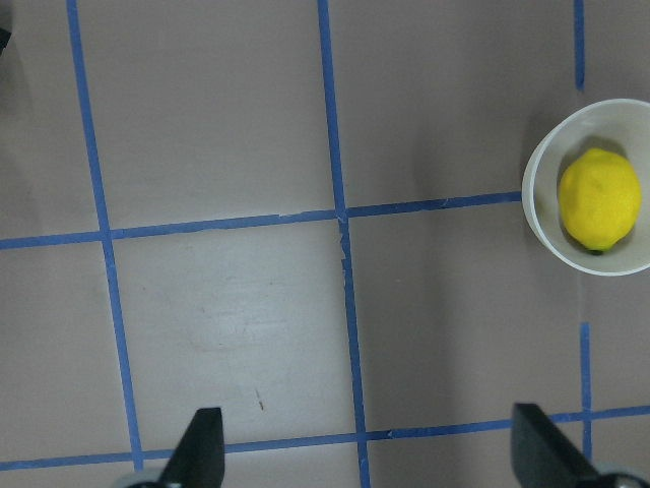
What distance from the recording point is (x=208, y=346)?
0.49 m

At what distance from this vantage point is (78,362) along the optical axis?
0.49m

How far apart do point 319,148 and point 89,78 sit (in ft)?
0.76

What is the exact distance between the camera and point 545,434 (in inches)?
4.85

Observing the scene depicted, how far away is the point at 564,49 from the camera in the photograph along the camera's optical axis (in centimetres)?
45.4

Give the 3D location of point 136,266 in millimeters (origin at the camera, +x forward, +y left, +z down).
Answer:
(478, 194, 21)

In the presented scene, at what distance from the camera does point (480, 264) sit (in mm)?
480

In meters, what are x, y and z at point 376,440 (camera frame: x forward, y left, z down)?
(0.503, -0.052, 0.208)

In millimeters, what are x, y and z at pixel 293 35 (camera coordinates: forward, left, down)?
(451, 33, -202)

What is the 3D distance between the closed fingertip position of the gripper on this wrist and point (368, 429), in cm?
36.9

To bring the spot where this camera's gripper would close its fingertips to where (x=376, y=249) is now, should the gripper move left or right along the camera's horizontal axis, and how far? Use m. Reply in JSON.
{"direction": "right", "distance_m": 0.037}

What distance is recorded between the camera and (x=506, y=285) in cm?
48.3

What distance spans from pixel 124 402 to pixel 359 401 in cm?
24.7

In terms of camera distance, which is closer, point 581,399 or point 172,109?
point 172,109

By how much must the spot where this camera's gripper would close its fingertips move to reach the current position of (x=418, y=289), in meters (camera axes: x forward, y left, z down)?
(0.322, -0.081, -0.013)

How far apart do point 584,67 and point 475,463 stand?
1.377 feet

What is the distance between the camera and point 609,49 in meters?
0.46

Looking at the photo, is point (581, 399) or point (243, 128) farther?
point (581, 399)

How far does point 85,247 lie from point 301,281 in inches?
8.67

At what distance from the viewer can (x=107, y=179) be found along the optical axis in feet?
1.53

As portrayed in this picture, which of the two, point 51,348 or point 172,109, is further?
point 51,348

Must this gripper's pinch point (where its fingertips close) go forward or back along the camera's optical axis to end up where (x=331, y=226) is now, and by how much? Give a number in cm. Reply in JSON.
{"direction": "forward", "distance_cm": 31.4}

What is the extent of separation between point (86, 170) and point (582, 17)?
0.50 metres

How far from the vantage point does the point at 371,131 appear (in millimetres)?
462

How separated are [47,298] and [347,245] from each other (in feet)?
1.03
